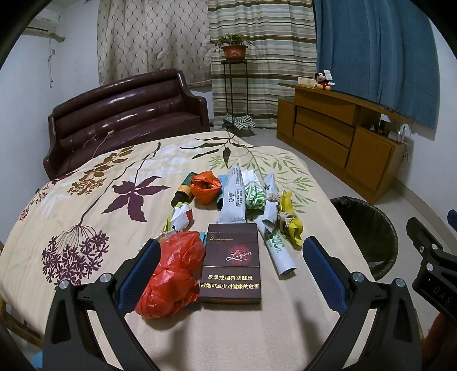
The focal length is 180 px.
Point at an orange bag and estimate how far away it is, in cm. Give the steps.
Position in the image: (205, 186)
Opposite edges: (196, 175), (215, 198)
Apparent span = √((215 − 196)² + (198 − 175)²) = 30 px
True span ≈ 4.2 cm
Distance = focal length × true span ÷ apparent span = 180 × 4.2 ÷ 30 = 25.2 cm
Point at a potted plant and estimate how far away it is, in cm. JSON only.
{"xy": [232, 43], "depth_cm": 140.2}
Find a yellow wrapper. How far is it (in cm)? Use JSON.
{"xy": [296, 227], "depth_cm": 18.1}
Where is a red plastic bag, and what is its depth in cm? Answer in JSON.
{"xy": [172, 287], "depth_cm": 11.9}
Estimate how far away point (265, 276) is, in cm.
16.1
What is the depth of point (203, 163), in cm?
35.3
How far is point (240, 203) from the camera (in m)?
0.22
